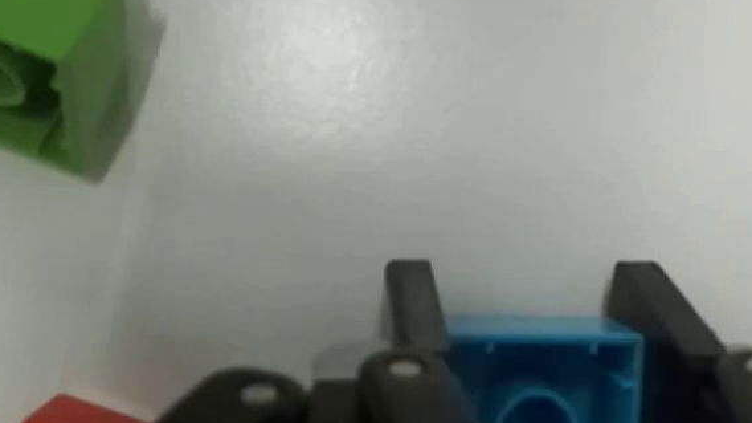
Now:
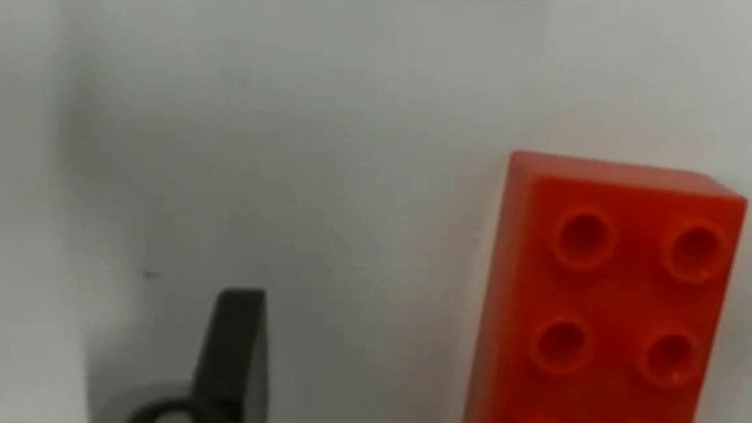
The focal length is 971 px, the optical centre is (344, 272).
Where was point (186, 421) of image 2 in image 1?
on the gripper
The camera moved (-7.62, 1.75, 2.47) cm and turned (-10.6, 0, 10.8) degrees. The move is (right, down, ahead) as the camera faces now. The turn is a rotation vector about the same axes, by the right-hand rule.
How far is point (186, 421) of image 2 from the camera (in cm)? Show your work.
In image 1: it moves with the camera, so can't triangulate
Depth ≈ 11.5 cm
